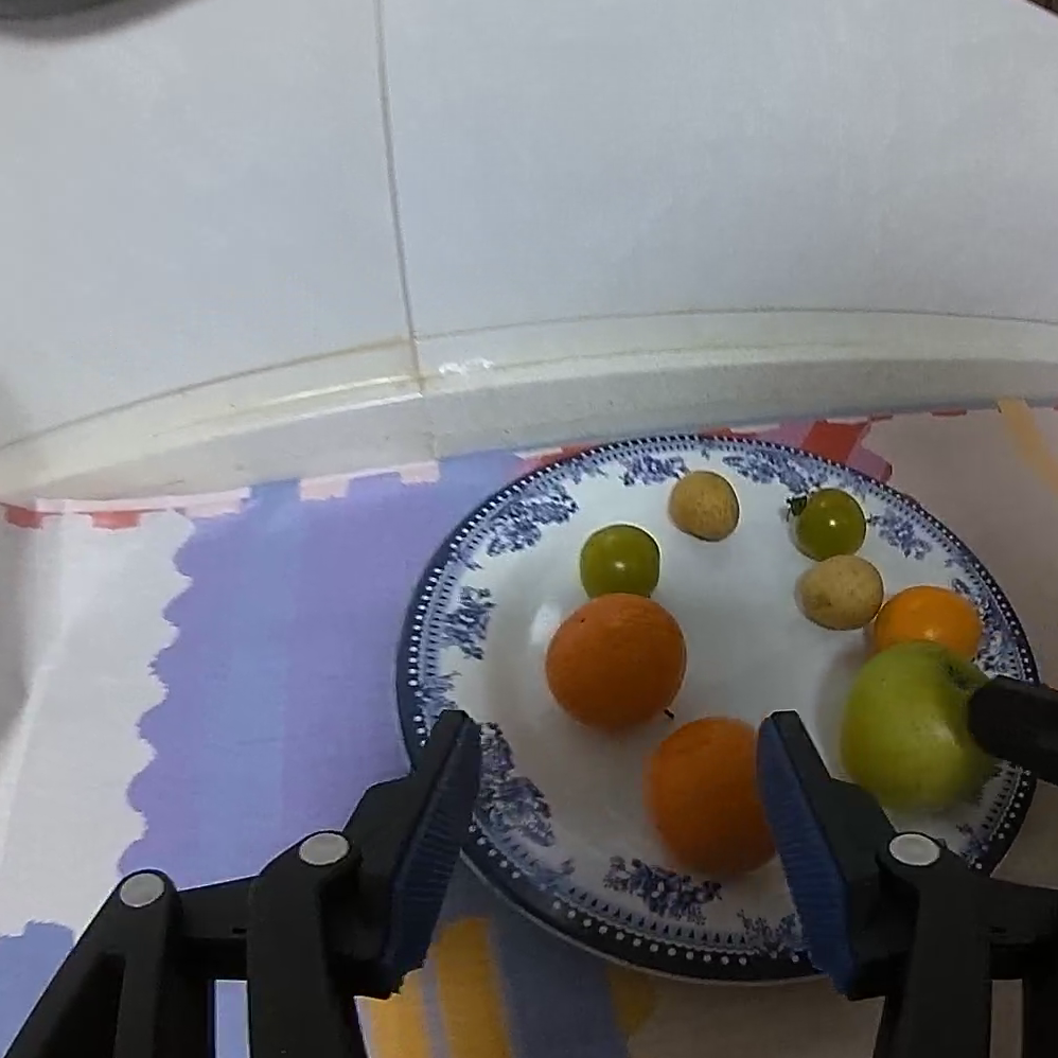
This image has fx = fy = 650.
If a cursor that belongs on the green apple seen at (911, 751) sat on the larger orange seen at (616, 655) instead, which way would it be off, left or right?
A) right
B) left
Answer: B
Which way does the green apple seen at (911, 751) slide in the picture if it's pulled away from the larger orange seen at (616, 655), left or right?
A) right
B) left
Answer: A
